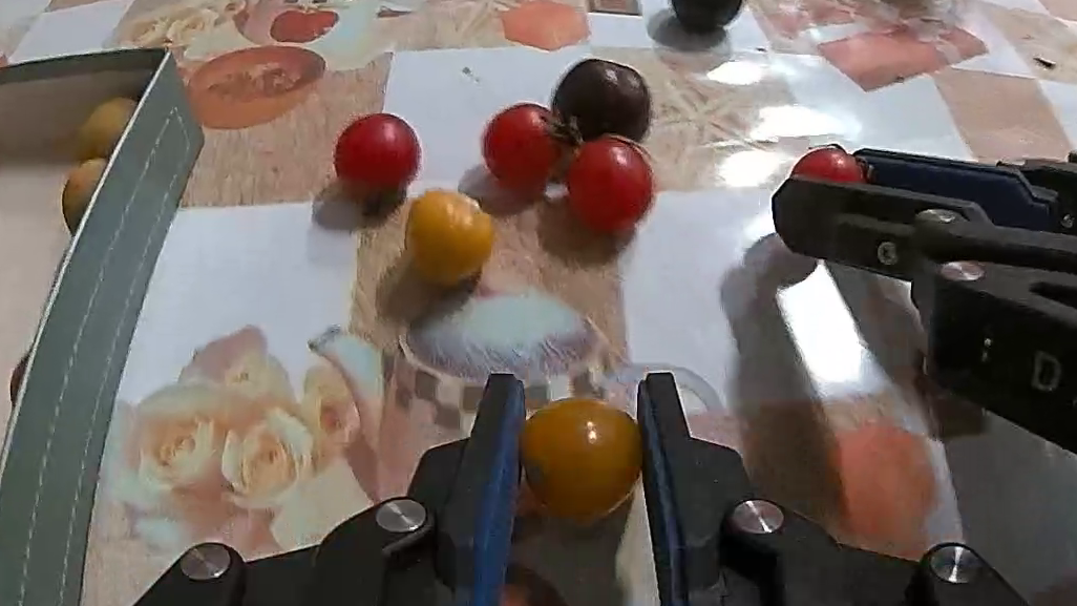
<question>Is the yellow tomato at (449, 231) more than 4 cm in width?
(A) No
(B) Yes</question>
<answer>(A) No</answer>
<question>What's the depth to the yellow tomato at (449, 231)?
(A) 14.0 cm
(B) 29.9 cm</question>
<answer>(A) 14.0 cm</answer>
